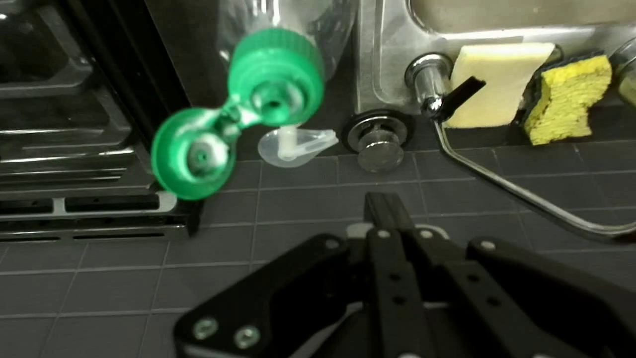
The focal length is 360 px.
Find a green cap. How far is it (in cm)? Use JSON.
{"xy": [275, 80], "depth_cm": 10.8}
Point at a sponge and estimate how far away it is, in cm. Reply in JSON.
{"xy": [573, 82], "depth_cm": 35.2}
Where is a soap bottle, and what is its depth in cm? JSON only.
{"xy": [281, 36], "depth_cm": 10.8}
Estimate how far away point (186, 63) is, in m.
0.36
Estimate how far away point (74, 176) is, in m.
0.36
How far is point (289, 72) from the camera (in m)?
0.11
